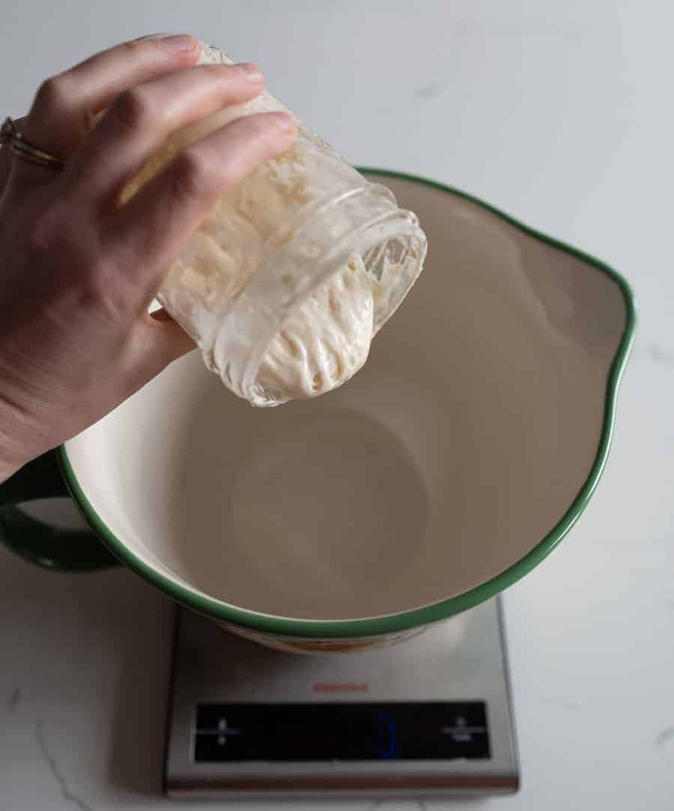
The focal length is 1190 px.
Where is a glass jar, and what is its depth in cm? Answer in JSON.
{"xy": [279, 248], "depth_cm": 42.9}
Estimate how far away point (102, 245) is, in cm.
40.2
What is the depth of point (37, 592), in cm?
57.0
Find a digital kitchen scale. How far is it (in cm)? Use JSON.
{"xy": [343, 714], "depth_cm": 52.9}
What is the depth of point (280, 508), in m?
0.625
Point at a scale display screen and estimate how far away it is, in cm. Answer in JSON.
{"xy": [341, 731], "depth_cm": 52.5}
